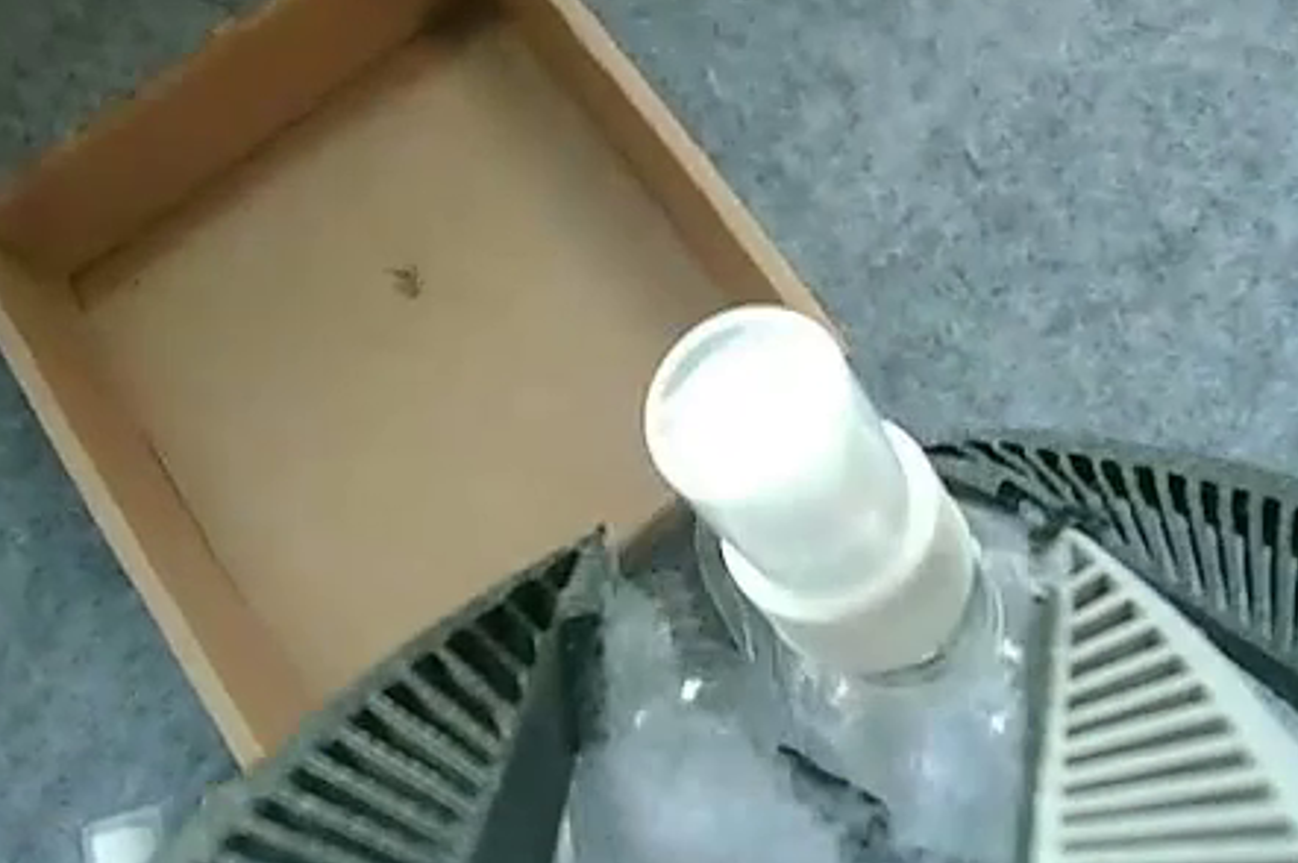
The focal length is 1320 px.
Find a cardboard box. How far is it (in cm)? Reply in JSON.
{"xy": [347, 312], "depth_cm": 33.8}
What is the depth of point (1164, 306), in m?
0.314
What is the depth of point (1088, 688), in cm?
10.4
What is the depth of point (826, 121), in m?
0.337
